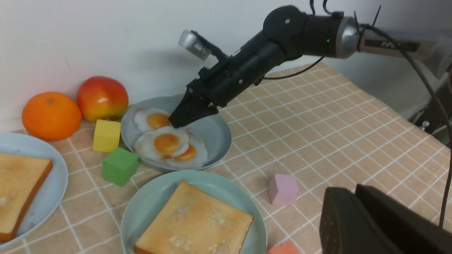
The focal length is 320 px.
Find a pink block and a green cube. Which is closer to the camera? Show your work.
Pink block: at (283, 185), depth ≈ 48.5 cm
Green cube: at (120, 164), depth ≈ 44.0 cm
Comparison: 44.0 < 48.5
Answer: green cube
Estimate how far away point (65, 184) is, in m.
0.412
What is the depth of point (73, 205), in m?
0.415
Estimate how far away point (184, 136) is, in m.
0.548
